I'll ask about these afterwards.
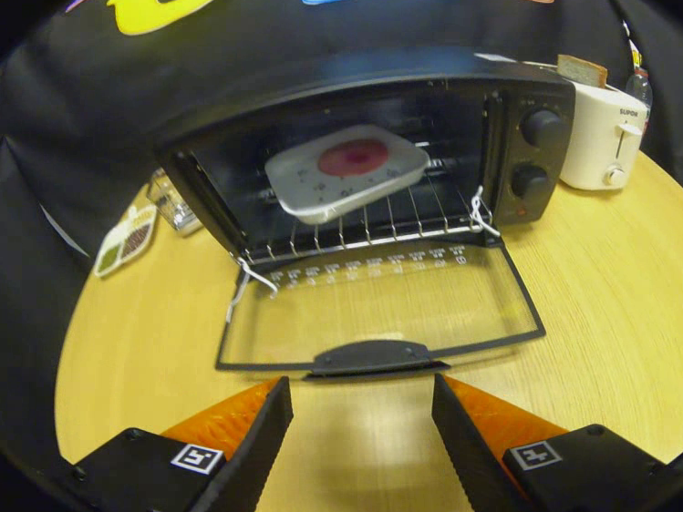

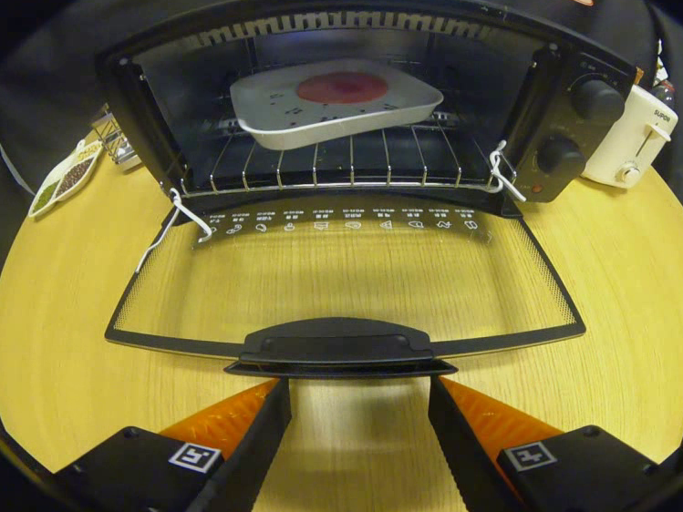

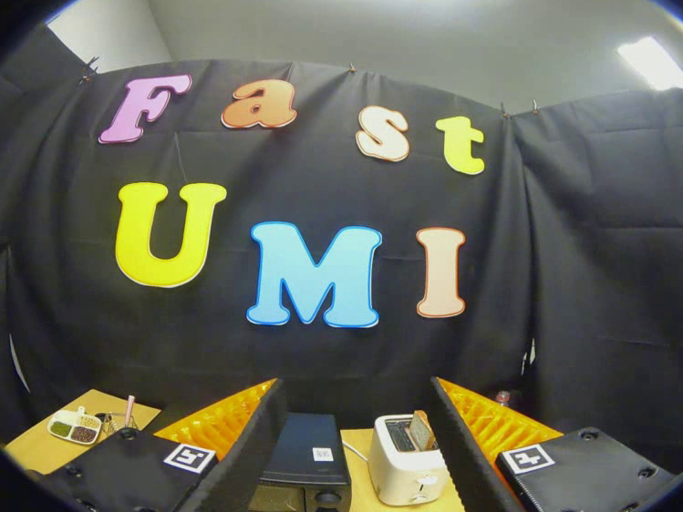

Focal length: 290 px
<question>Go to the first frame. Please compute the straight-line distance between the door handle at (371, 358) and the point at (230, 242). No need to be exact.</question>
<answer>0.16m.</answer>
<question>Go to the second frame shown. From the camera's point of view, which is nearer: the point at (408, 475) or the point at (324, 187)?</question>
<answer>The point at (408, 475).</answer>
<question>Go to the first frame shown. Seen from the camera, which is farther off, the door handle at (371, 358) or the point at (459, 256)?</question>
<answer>The point at (459, 256).</answer>
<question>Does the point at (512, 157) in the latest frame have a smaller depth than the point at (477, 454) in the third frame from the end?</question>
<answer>No.</answer>
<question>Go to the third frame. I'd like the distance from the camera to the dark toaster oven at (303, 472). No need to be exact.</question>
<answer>0.30m.</answer>
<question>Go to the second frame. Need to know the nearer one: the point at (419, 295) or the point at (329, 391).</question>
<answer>The point at (329, 391).</answer>
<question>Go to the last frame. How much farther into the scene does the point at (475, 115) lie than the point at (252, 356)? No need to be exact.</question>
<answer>0.16m.</answer>
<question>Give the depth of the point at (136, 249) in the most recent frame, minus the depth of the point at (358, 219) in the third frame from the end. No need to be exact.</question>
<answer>0.31m.</answer>
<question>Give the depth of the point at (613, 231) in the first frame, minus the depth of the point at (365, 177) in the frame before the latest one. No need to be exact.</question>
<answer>0.06m.</answer>
